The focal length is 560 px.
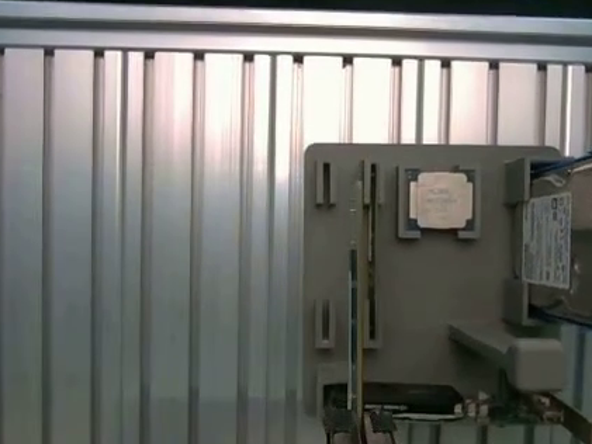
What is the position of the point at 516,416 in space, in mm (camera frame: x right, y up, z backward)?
(154, -135, -371)

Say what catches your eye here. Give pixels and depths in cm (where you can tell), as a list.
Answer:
- ram [356,325]
- grey tray [426,298]: 43.7 cm

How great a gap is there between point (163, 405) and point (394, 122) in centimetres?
29.6

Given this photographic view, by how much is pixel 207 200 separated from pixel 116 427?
7.85 inches

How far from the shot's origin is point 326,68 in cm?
45.7

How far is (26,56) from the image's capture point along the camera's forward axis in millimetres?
458

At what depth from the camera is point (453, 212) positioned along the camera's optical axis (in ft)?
1.405

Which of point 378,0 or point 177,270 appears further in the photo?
point 378,0

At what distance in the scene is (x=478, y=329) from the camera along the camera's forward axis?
0.414 metres

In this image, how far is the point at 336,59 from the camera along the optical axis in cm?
45.7

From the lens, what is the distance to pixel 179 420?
1.448 ft

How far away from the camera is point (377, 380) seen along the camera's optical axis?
43.2 centimetres

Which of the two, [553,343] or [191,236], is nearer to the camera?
[553,343]

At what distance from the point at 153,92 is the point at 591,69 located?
0.361m

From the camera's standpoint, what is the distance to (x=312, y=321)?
43.4cm

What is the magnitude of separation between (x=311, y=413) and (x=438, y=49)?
313mm

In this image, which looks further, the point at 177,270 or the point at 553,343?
the point at 177,270

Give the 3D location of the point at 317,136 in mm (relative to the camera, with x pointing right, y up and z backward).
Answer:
(17, 68, -453)
